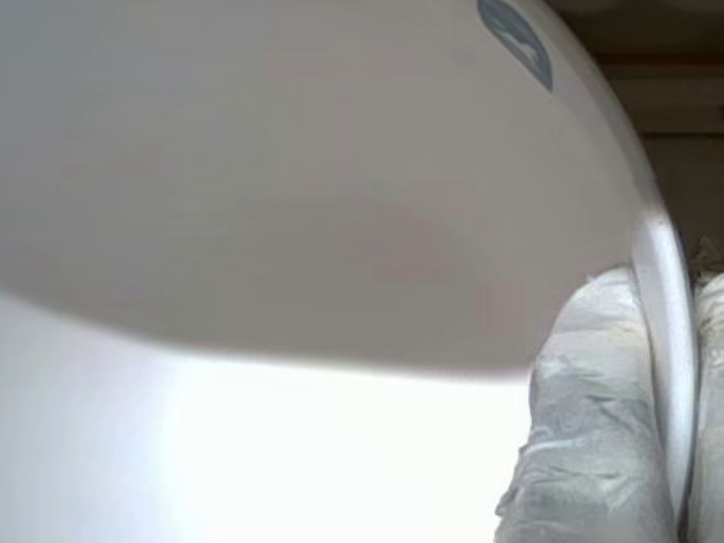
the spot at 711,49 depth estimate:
55.9 centimetres
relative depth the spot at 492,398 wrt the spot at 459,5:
2.5 centimetres
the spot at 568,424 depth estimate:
9.8 centimetres
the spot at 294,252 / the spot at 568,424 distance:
7.6 centimetres
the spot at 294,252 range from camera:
16.6 centimetres
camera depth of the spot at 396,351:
16.3 centimetres
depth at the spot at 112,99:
15.5 centimetres
